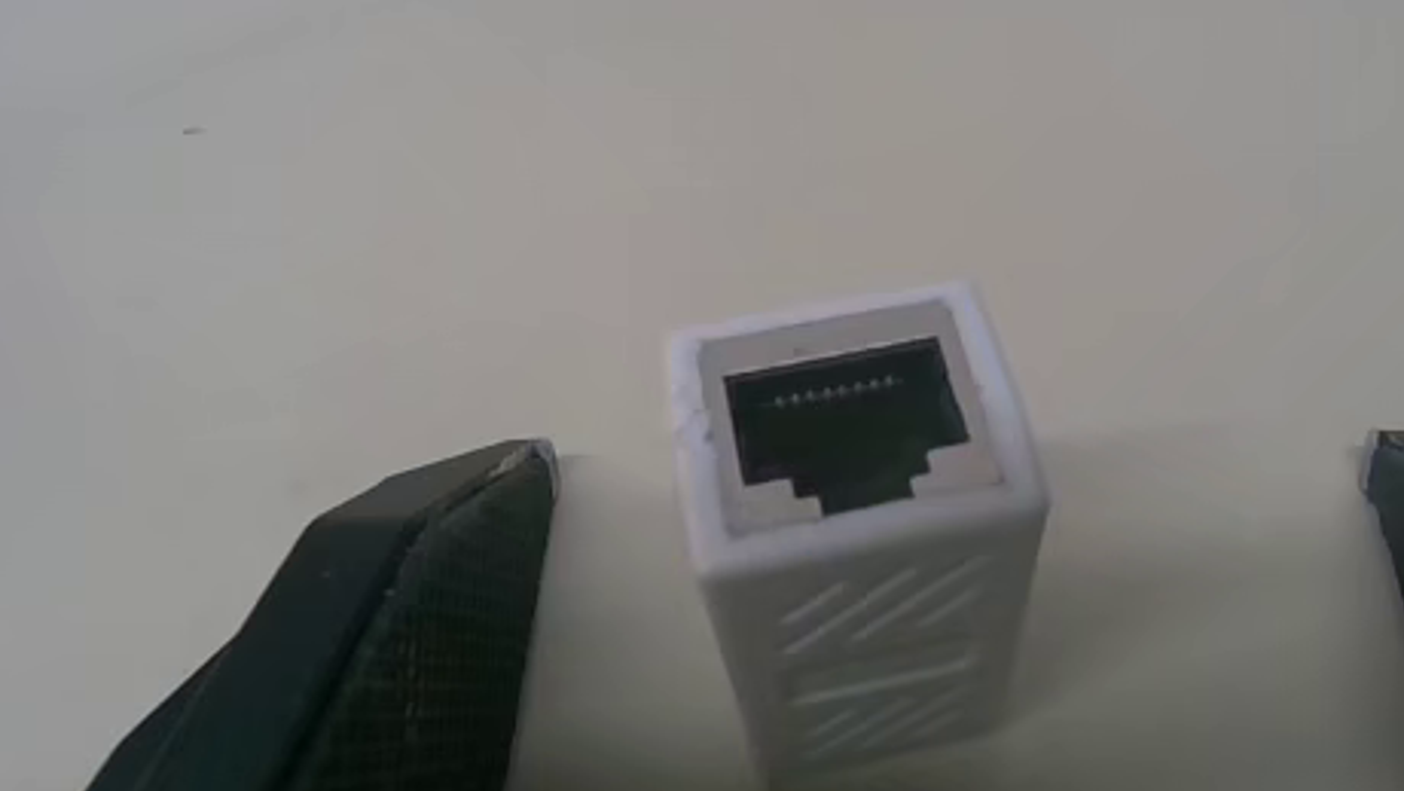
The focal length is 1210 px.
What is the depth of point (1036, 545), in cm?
7.8
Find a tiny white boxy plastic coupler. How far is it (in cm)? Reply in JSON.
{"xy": [859, 545], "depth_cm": 7.3}
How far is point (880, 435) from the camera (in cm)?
8.0
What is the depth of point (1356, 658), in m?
0.10
